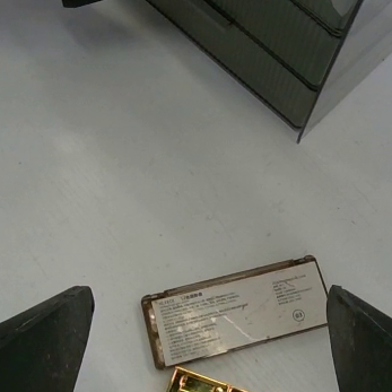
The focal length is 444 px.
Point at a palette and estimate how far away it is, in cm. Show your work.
Position in the image: (236, 309)
Edge pixels: (228, 276), (245, 346)
Size in the image = √((245 − 228)² + (346 − 276)²) = 72 px
Real size ≈ 5.0 cm
Distance = focal length × real size ÷ size in the image = 444 × 5.0 ÷ 72 = 30.8 cm
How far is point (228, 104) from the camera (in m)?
0.373
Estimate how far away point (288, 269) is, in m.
0.318
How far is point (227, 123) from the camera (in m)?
0.367
